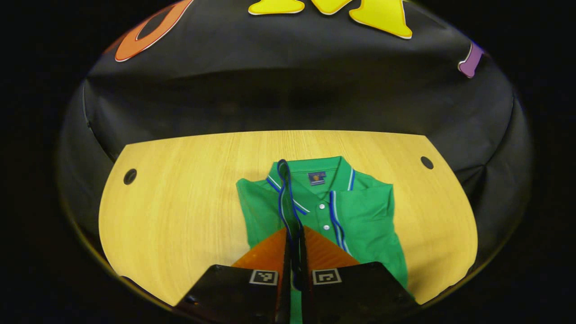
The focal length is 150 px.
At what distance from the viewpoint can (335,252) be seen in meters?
0.085

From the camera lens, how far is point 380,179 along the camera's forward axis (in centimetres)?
26.5

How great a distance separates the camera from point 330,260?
0.074 metres

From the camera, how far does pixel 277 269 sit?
67 millimetres
